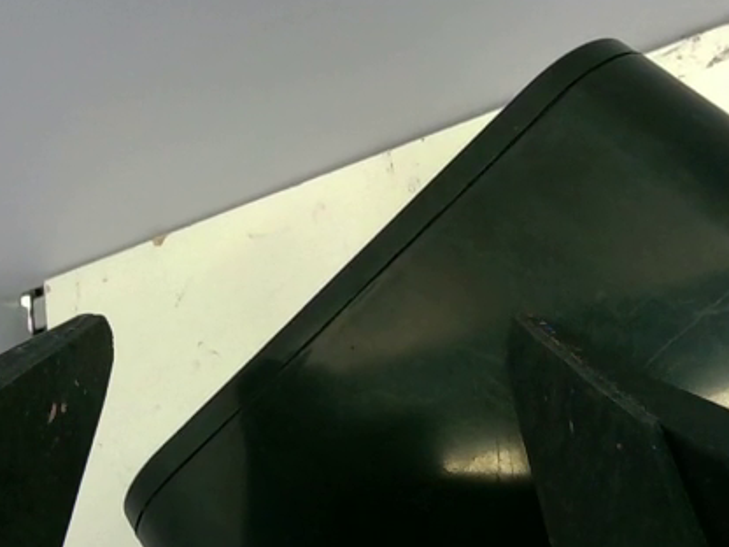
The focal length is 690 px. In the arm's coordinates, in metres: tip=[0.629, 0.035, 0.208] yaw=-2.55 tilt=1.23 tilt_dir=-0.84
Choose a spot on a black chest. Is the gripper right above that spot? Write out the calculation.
Black chest: at (559, 228)
Going straight down, the gripper lands at: (345, 349)
Gap right in the image ≈ 0.054 m
Gap up in the image ≈ 0.024 m
Image right, in the arm's axes = (cos(yaw), sin(yaw)) = (cos(-2.55), sin(-2.55)) = (-0.830, -0.558)
Image up, in the arm's axes = (-sin(yaw), cos(yaw)) = (0.558, -0.830)
Move = gap right × image right + gap up × image up = 0.054 × (-0.830, -0.558) + 0.024 × (0.558, -0.830) = (-0.031, -0.050) m
Goal = tip + move = (0.629, 0.035) + (-0.031, -0.050) = (0.598, -0.015) m
Distance to move = √((-0.031)² + (-0.050)²) = 0.059 m
Lined up (within 0.02 m)? 0.059 ≥ 0.02, so no
